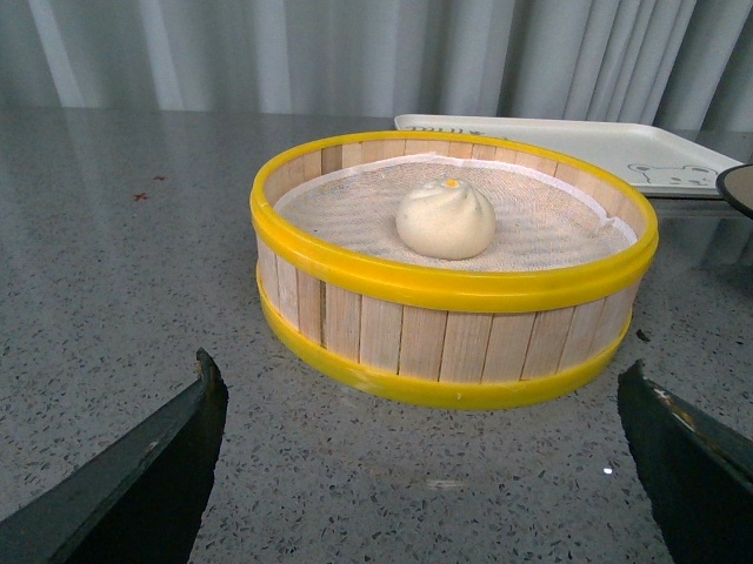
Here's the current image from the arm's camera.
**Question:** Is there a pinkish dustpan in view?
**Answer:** Nope.

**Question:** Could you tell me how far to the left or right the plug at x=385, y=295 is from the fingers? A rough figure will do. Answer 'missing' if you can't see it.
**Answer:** missing

**Question:** Give a pixel on the yellow-rimmed wooden steamer basket, and its distance along the optical axis in meters. Answer 'missing' if you can't see it.
**Answer:** x=447, y=341, 0.19 m

**Question:** side-to-side offset of the white pleated bun at x=446, y=219 from fingertips
A rough figure will do. Answer 'missing' if you can't see it.
**Answer:** Right 0.03 m.

